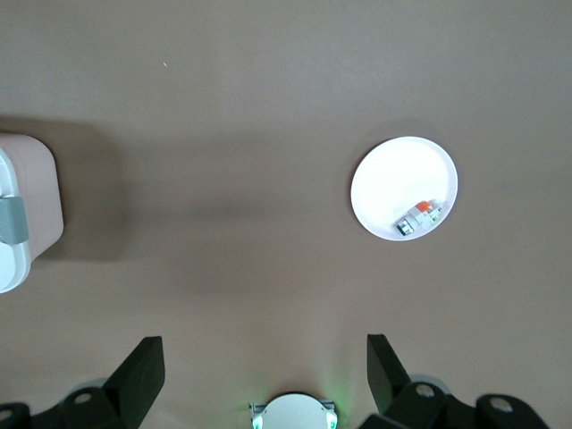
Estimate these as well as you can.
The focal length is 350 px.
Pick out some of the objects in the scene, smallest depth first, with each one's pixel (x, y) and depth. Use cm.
white plastic container: [31, 216]; 50.7 cm
white round plate: [400, 172]; 59.9 cm

